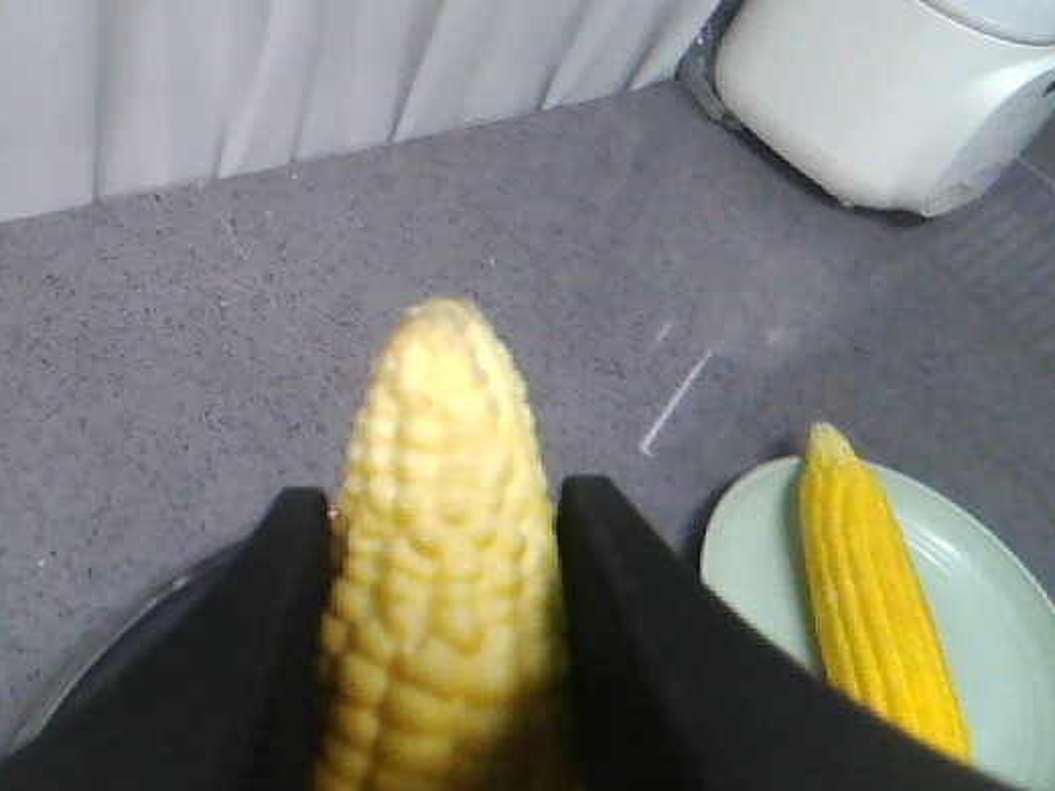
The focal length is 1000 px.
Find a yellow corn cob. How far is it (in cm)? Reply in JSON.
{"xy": [877, 633], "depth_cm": 44.8}
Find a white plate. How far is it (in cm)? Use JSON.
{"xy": [1017, 660], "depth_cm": 50.2}
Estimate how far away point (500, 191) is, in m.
0.666
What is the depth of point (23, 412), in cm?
46.3
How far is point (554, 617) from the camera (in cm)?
8.6
